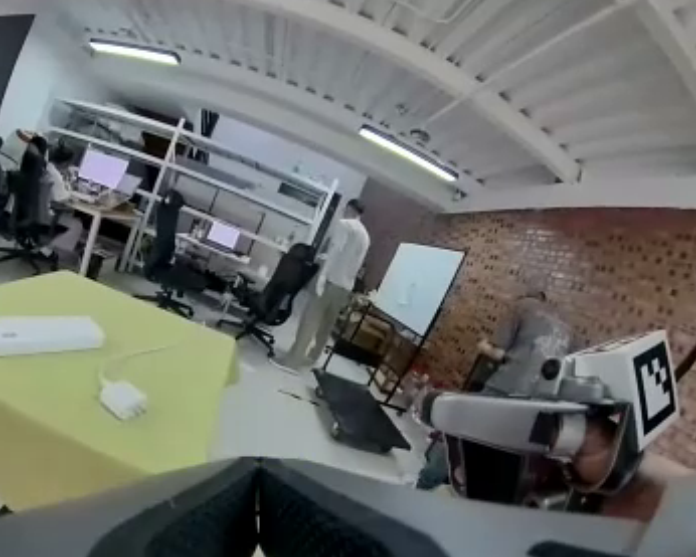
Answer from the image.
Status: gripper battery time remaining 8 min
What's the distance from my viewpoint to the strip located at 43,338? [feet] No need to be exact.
1 ft
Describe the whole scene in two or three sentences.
A wide, tilted view shows a room with a yellow-covered table on the left, holding a long white object and a small white item with a cable. Behind it are desks with lit monitors, black office chairs, white shelving and a person standing near a whiteboard. On the right, another person is by a brick wall, partly behind a device with a black-and-white square marker.
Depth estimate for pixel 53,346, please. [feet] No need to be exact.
1 ft
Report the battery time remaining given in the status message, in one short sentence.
The battery time remaining is 8 min.
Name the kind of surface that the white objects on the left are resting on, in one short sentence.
They are resting on a table with a yellow cover.
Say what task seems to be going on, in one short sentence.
A gripper appears to be working near a table that holds a white plug-like item with a cable and a long white object.
